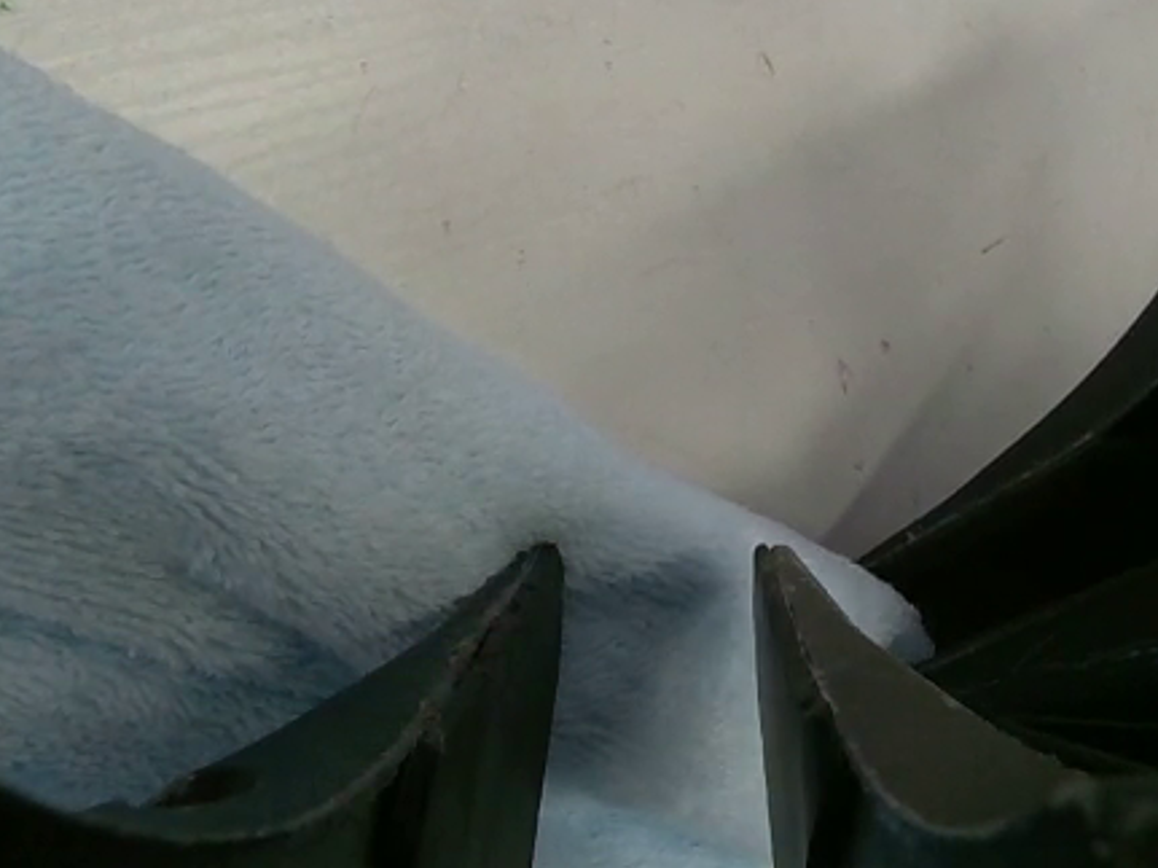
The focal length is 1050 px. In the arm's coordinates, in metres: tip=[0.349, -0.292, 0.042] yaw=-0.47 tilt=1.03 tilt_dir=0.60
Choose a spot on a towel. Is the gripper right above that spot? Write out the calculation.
Towel: pixel (170, 474)
Where the gripper would land: (614, 551)
Error right in the image ≈ -0.060 m
Error up in the image ≈ 0.014 m
Image right, in the arm's axes = (cos(yaw), sin(yaw)) = (cos(-0.47), sin(-0.47)) = (0.892, -0.453)
Image up, in the arm's axes = (-sin(yaw), cos(yaw)) = (0.453, 0.892)
Move = error right · image right + error up · image up = -0.060 · (0.892, -0.453) + 0.014 · (0.453, 0.892) = (-0.047, 0.040) m
New position = tip + move = (0.349, -0.292) + (-0.047, 0.040) = (0.302, -0.252) m
Length of the move = √((-0.047)² + 0.040²) = 0.062 m
Lined up (within 0.02 m)? 0.062 ≥ 0.02, so no
